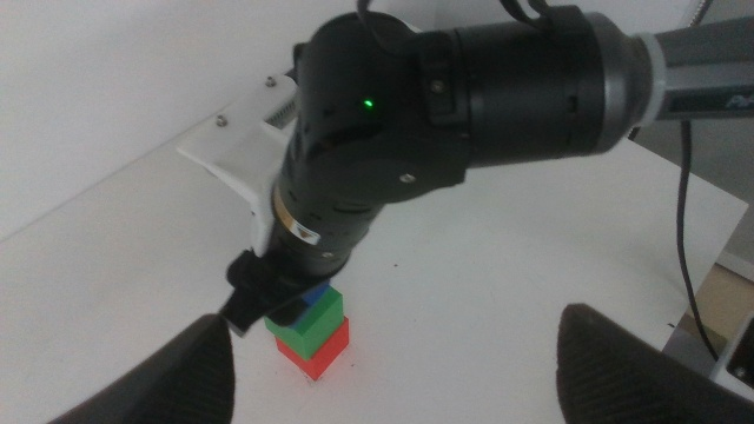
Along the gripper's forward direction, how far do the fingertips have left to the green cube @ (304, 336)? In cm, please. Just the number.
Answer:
26.8
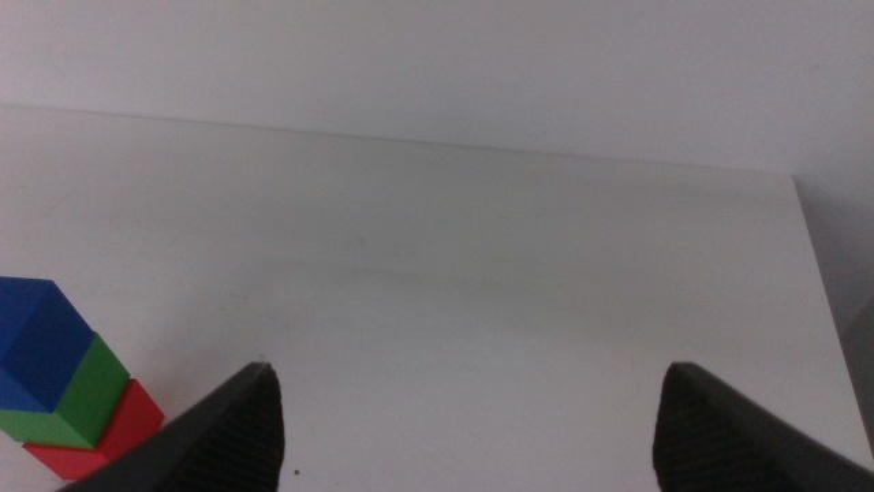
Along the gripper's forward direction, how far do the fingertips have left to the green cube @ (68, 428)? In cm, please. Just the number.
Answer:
17.9
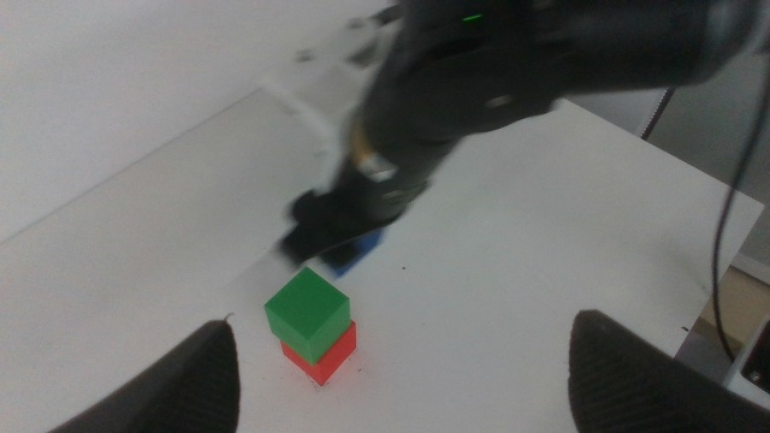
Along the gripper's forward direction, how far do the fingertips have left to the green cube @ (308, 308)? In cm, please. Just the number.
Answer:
28.6
